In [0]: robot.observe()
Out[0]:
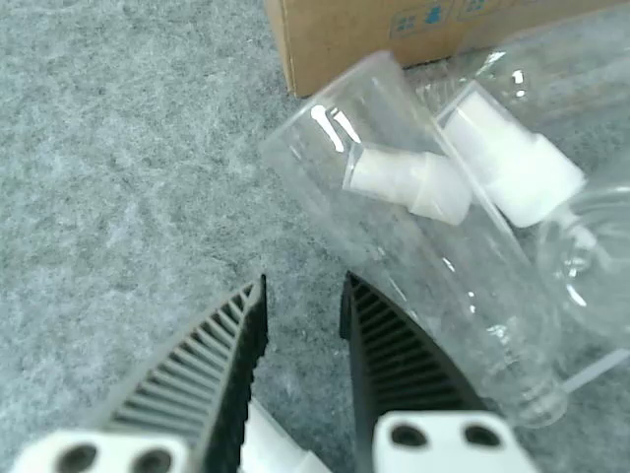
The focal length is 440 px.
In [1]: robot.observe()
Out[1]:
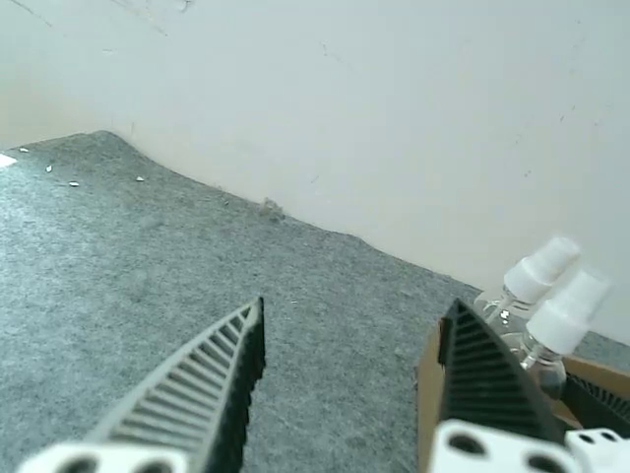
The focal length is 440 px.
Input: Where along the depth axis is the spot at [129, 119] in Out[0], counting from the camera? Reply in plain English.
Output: I'd say 171 millimeters.
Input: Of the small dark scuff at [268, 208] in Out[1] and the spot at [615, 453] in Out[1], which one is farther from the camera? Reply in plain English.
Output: the small dark scuff at [268, 208] in Out[1]
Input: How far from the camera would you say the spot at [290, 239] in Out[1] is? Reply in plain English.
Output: Somewhere near 473 millimeters.
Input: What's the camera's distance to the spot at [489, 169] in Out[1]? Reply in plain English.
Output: I'd estimate 430 millimeters.
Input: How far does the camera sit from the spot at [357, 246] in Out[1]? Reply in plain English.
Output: Around 488 millimeters.
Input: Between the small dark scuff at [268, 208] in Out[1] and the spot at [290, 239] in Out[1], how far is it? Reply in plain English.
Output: About 53 millimeters apart.
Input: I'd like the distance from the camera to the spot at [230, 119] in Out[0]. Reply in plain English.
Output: About 168 millimeters.
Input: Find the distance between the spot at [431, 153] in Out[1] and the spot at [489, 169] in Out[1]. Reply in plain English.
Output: They're about 57 millimeters apart.
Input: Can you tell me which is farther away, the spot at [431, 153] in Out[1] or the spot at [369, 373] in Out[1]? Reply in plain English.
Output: The spot at [431, 153] in Out[1] lies farther out.
